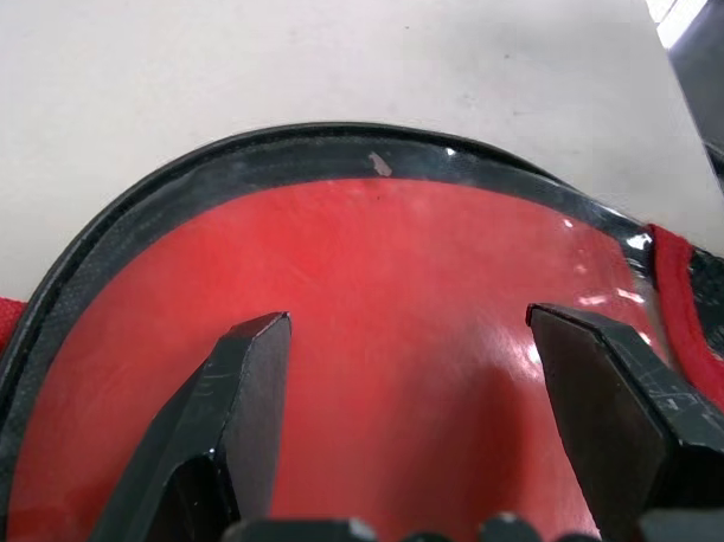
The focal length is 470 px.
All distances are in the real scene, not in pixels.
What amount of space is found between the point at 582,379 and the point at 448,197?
74 mm

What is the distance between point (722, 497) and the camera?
2.32 inches

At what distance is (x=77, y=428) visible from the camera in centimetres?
8.8

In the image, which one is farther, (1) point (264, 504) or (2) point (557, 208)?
(2) point (557, 208)

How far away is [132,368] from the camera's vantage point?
0.096 meters

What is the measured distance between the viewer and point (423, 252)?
130 millimetres

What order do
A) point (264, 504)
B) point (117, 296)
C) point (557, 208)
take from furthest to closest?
1. point (557, 208)
2. point (117, 296)
3. point (264, 504)

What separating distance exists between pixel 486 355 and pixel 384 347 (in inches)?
1.01

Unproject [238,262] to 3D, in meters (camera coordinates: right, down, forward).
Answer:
(-0.030, -0.002, 0.115)

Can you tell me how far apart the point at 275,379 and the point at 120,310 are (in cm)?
3.9

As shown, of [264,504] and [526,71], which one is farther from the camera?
[526,71]

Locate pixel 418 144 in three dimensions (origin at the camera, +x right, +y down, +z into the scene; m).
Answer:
(0.018, -0.040, 0.146)

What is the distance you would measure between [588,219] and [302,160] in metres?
0.090

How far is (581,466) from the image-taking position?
3.25 inches

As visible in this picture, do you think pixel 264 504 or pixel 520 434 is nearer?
pixel 264 504

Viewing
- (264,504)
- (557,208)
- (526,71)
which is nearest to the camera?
(264,504)

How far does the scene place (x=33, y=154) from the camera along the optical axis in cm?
14.1

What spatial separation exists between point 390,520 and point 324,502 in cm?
1.4

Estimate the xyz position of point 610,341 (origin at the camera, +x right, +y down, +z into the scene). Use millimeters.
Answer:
(41, 12, 77)

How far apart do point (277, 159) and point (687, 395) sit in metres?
0.110

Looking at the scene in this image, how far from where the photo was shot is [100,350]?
0.314 feet

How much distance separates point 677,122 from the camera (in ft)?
0.667

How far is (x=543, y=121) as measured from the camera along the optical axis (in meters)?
0.188
